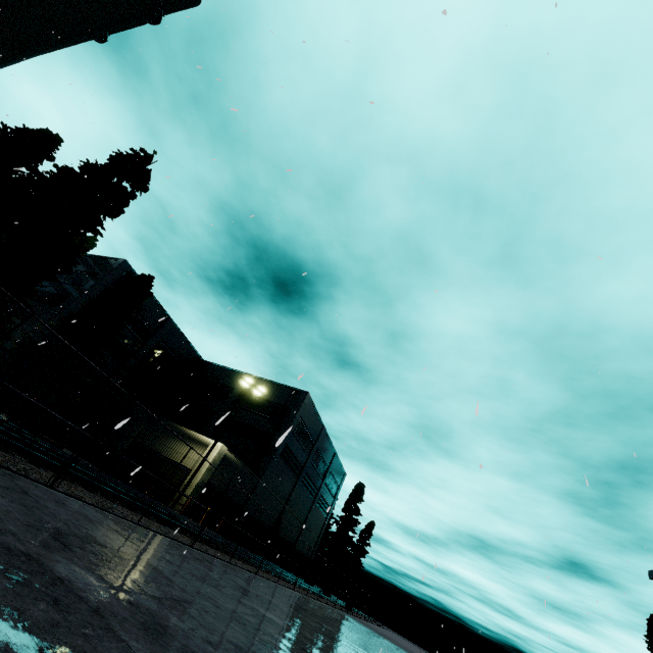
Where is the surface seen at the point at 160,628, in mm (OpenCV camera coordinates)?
(-1356, 2466, 2670)

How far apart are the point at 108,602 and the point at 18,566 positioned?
716 millimetres

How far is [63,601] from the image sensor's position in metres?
2.19

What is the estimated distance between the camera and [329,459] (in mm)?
45750

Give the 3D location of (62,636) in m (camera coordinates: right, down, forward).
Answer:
(-1.46, 1.72, 1.81)

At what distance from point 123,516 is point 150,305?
103ft

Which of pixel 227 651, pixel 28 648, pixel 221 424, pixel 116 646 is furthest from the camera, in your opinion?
pixel 221 424

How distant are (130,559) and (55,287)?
36.4 m

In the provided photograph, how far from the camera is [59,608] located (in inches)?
81.7

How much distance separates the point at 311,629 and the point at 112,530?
5.00m

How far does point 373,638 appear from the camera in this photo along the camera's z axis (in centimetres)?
1552

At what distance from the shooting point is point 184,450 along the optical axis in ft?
82.8

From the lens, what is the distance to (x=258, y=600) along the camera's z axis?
6.88 meters

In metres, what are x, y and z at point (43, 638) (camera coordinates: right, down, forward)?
(-1.48, 1.63, 1.70)

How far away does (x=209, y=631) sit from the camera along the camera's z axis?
3.28 meters

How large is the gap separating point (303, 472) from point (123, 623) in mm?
39179

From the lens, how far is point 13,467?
5.92 metres

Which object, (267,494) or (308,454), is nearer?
(267,494)

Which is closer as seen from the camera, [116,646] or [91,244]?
[116,646]

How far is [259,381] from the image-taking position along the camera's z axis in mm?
38750

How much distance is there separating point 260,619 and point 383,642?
646 inches

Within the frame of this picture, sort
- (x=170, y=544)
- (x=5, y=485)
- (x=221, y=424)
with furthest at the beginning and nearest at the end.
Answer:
(x=221, y=424) → (x=170, y=544) → (x=5, y=485)

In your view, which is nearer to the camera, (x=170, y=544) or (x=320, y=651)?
(x=320, y=651)
